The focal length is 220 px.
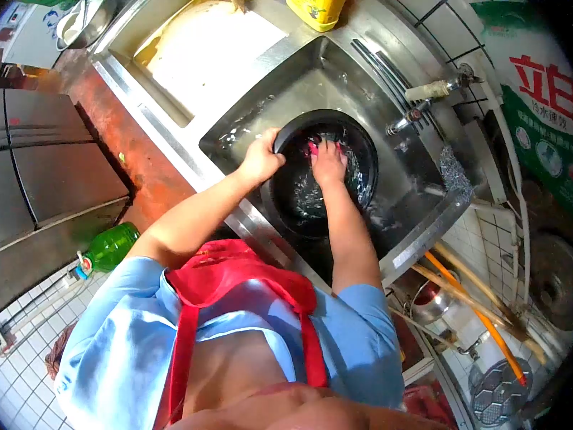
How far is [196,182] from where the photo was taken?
1.544 ft

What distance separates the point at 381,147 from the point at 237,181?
43.1cm

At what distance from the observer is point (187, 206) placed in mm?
300

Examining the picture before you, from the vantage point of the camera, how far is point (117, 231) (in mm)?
1109

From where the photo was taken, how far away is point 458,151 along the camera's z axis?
406 mm

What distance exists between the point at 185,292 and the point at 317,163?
1.419 feet

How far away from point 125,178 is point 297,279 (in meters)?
1.421

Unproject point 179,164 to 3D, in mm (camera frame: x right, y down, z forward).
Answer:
(-245, -118, 456)

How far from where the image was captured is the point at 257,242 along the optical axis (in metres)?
0.488

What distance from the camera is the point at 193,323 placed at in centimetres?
17.4

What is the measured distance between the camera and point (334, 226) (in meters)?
0.439

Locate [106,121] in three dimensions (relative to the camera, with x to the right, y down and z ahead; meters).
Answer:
(-1.277, -0.695, 1.073)

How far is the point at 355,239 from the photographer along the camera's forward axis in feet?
1.243

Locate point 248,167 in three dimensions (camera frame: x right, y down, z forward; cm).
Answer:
(-6.6, -8.2, 37.0)

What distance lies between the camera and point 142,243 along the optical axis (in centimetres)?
25.7
